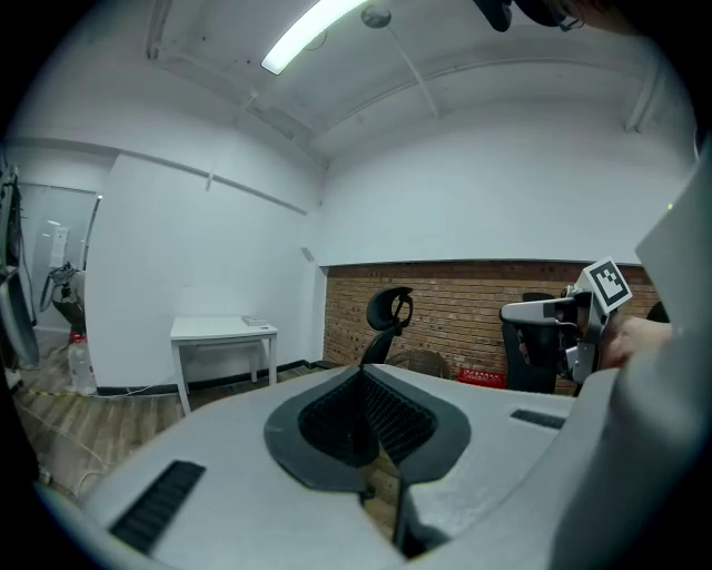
Find a desk and give the pixel.

[221, 331]

Report the depth value at point [504, 219]. Tell me briefly.

Roughly 1.03 m.

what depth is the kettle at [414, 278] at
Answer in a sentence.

There isn't a kettle in this view.

